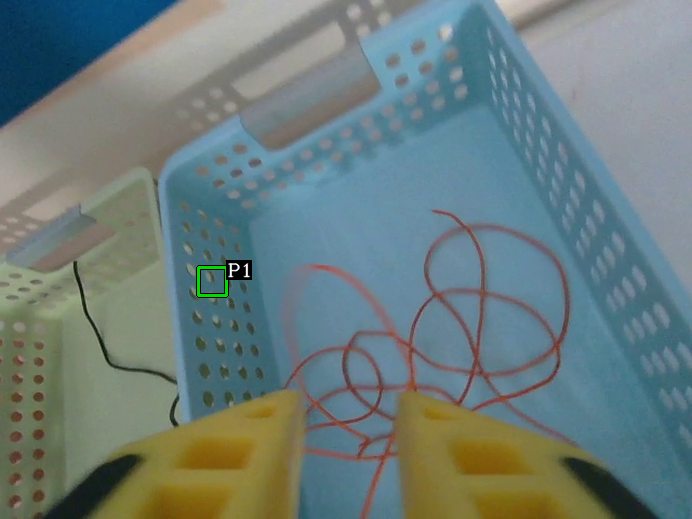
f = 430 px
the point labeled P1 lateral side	left
